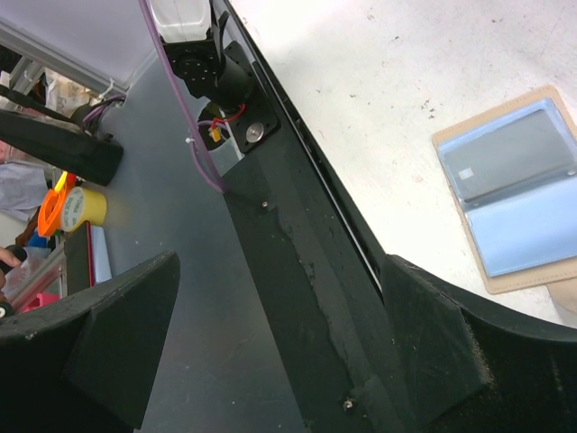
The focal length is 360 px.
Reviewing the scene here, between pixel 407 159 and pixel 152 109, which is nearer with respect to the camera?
pixel 407 159

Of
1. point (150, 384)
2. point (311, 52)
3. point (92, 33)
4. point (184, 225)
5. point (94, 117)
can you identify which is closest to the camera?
point (150, 384)

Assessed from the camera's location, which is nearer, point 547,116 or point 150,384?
point 150,384

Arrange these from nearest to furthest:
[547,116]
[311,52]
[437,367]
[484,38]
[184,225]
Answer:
[437,367], [547,116], [484,38], [311,52], [184,225]

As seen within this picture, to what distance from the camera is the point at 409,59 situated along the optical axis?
15.27 inches

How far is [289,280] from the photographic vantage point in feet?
1.34

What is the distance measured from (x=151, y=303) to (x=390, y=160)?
312mm

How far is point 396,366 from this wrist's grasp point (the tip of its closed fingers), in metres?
0.24

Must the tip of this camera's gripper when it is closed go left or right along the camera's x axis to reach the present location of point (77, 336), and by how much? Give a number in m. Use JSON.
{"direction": "left", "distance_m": 0.042}

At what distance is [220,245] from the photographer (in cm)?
48.7

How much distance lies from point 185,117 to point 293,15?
23.6 cm

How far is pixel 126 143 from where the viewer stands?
27.38 inches

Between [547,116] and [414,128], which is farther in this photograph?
[414,128]

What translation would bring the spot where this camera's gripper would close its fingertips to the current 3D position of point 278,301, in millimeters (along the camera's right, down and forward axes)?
(-7, 82, 263)

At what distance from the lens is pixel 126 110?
727mm

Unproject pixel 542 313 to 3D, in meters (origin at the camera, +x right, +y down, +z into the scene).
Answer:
(0.199, 0.077, 0.273)

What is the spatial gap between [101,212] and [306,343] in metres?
0.49

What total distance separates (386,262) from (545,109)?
0.865 feet

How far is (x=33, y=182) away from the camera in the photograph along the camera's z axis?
89.58 inches

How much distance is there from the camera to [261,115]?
1.605 feet

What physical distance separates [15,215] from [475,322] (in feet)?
9.64

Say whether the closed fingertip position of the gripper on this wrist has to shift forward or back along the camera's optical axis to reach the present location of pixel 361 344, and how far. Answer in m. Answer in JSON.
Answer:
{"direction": "forward", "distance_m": 0.198}

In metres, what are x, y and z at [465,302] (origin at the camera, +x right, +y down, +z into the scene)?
(0.046, 0.022, 0.090)

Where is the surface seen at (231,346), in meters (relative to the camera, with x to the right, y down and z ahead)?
(-0.068, 0.162, 0.436)

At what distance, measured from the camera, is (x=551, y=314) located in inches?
10.62

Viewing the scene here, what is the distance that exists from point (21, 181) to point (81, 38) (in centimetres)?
206.3

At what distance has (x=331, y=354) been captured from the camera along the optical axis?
0.36m
